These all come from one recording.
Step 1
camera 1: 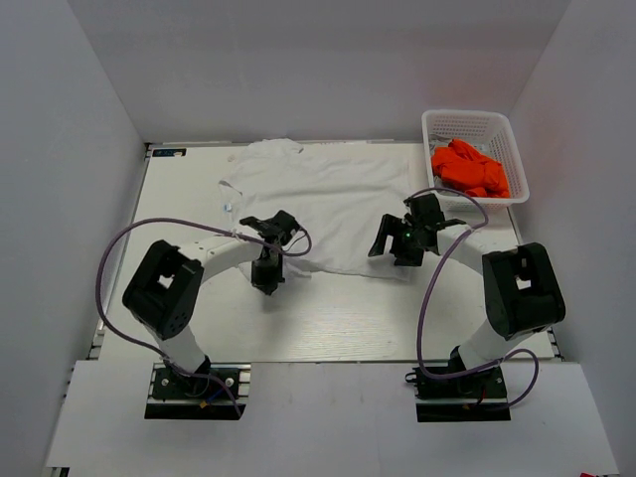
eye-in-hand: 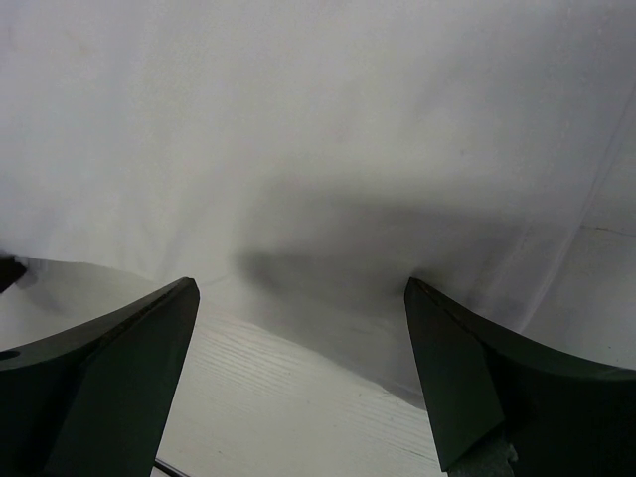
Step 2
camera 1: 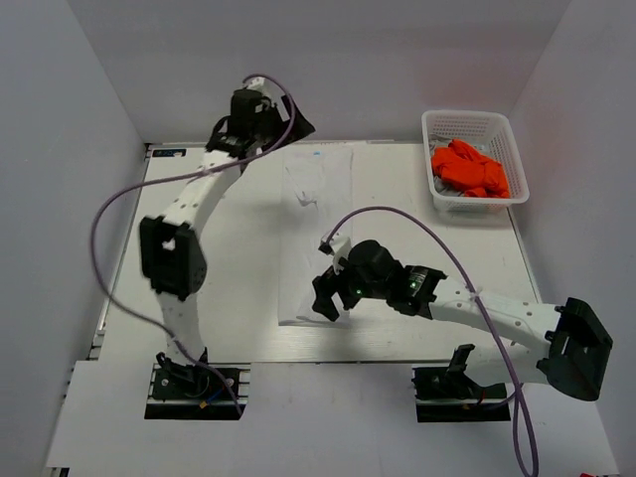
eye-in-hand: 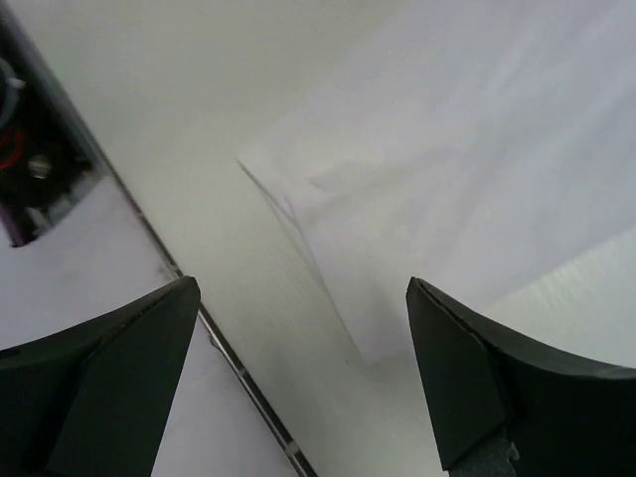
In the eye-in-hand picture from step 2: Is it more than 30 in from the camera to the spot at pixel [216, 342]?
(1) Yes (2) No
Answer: 2
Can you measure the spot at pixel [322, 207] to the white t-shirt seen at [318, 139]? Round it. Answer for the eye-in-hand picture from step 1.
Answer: 1 in
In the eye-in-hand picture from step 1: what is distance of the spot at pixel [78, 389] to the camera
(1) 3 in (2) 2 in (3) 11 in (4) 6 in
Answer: 1
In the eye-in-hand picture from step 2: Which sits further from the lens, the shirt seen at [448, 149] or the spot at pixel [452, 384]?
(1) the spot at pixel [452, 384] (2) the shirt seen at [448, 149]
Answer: 2
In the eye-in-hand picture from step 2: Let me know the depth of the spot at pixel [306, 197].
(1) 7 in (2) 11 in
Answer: 2
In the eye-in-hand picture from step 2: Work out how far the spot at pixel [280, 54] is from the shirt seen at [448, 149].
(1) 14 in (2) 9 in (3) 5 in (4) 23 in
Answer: 3
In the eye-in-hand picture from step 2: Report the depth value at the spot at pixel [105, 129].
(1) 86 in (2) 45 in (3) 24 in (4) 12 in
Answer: 4
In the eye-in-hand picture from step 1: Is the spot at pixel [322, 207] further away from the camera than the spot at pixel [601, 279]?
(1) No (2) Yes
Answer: 2
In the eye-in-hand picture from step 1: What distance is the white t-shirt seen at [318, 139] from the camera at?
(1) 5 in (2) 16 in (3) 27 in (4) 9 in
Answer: 1
